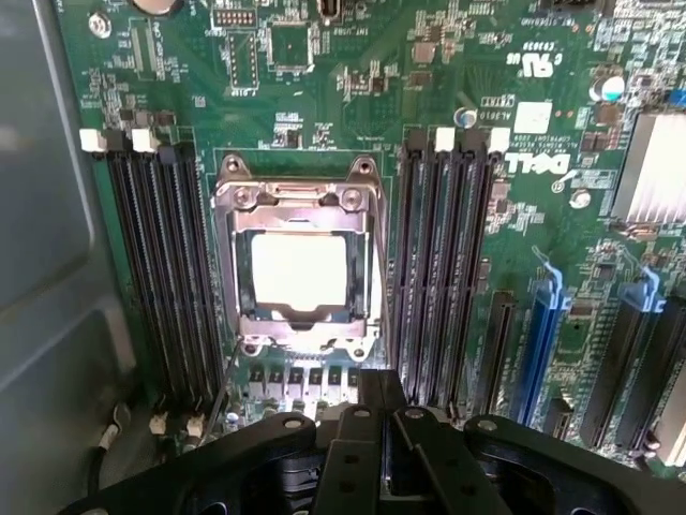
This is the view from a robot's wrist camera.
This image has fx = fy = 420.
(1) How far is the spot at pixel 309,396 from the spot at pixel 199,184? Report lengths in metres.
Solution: Roughly 0.123m.
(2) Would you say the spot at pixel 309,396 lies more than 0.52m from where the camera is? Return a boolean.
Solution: False
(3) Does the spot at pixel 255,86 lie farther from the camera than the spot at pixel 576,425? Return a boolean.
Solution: False
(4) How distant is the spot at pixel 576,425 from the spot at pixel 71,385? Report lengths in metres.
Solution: Roughly 0.255m.
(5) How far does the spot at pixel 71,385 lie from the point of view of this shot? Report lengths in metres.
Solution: Roughly 0.181m.
